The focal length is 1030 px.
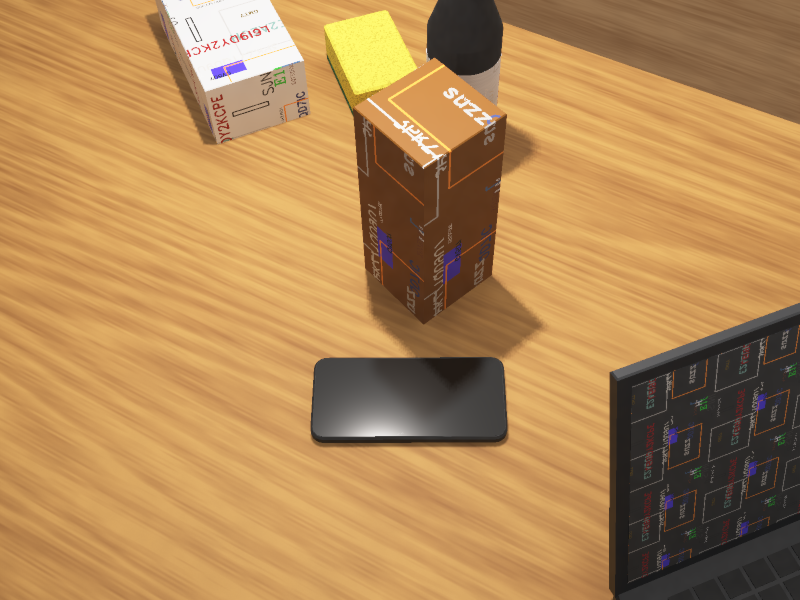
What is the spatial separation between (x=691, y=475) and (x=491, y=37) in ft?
1.20

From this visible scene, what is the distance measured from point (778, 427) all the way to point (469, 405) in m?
0.22

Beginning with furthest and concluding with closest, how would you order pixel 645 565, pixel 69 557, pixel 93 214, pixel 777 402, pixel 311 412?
pixel 93 214, pixel 311 412, pixel 69 557, pixel 645 565, pixel 777 402

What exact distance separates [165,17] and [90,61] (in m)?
0.09

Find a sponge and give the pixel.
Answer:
(366,55)

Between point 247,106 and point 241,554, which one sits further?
point 247,106

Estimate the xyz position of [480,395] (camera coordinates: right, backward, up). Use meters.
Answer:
(0.060, -0.769, -0.071)

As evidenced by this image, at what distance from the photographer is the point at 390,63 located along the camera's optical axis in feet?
3.04

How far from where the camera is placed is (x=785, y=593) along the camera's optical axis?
2.222 ft

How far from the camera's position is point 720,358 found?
1.879ft

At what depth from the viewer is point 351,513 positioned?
727 millimetres

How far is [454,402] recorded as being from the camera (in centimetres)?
76.6

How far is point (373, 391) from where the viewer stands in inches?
30.42

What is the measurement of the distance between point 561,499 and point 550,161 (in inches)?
12.60

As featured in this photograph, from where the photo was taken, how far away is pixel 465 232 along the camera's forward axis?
76.0cm

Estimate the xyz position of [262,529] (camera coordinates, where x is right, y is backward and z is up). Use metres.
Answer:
(-0.096, -0.721, -0.161)

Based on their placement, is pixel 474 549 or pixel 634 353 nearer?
pixel 474 549

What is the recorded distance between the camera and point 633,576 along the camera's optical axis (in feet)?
2.20
